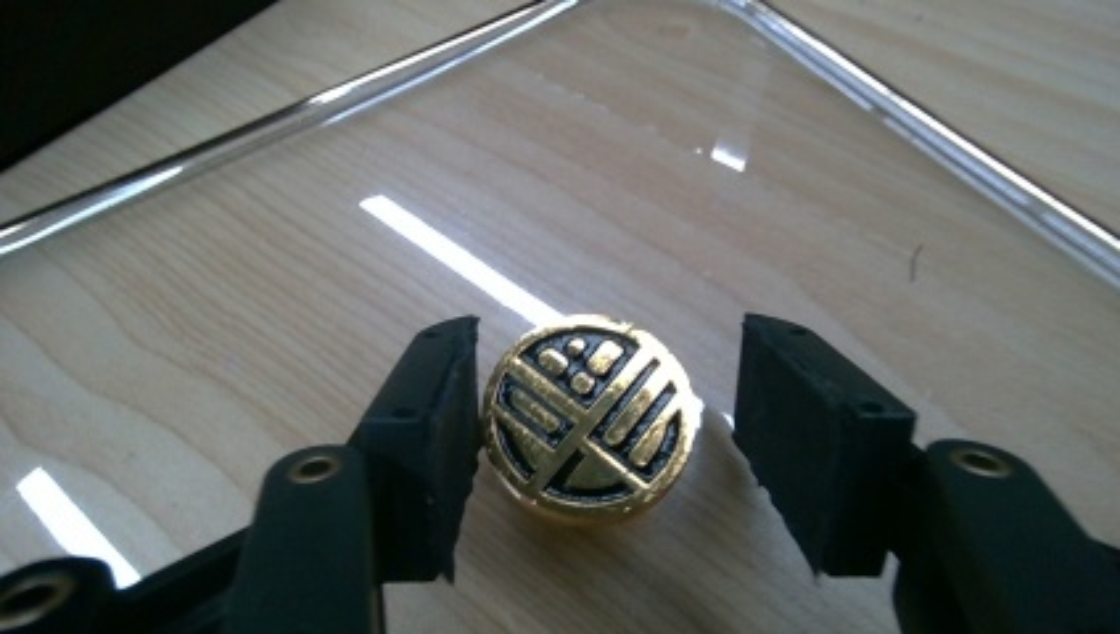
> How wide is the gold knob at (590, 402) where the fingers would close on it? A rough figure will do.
The span of the gold knob at (590, 402) from edge to edge is 3 cm.
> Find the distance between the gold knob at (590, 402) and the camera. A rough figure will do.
In this image, the depth of the gold knob at (590, 402) is roughly 9 cm.
